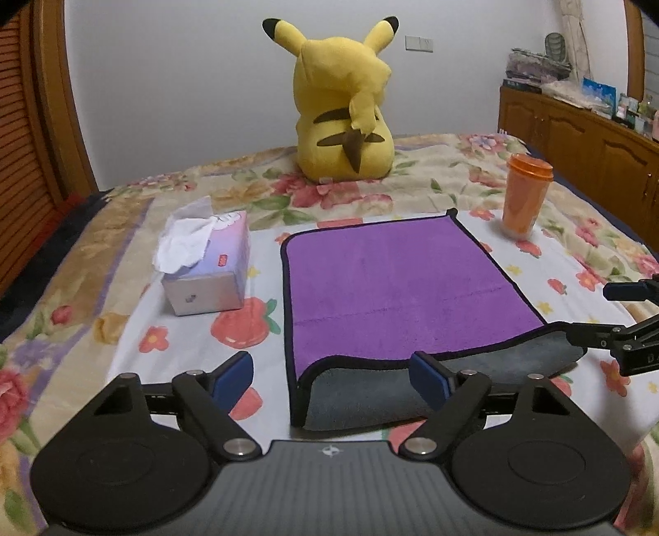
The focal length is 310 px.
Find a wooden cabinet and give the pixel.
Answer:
[584, 136]

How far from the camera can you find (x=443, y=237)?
45.2 centimetres

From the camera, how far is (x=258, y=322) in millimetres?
334

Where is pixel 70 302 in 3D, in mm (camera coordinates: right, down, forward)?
(-434, 28, 367)

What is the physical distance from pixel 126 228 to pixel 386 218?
54.6 cm

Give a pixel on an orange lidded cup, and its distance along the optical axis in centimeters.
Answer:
(525, 196), 40.2 centimeters

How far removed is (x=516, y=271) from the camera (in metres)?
0.39

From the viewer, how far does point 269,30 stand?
22.86 inches

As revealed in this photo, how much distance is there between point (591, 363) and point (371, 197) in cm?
50.4

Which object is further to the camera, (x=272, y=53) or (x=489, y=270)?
(x=272, y=53)

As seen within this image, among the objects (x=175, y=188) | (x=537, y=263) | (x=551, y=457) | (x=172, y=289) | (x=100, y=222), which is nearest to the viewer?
(x=551, y=457)

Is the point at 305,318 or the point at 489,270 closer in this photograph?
the point at 305,318

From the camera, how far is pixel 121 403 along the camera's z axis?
0.249 ft

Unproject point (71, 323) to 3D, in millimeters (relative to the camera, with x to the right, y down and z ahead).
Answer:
(-399, 57, 338)

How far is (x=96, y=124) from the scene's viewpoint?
3.870 ft

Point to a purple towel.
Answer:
(395, 284)

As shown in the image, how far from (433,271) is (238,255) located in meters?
0.25

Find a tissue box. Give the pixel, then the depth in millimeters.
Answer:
(205,264), 326 millimeters

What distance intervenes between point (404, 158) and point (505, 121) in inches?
53.12

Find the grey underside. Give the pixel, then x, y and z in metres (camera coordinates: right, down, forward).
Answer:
(370, 396), at (0.030, 0.087, 0.231)

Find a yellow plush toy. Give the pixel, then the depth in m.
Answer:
[346, 111], 0.600 m

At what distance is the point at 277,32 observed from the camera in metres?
0.58

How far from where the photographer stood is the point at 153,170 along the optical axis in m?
1.47
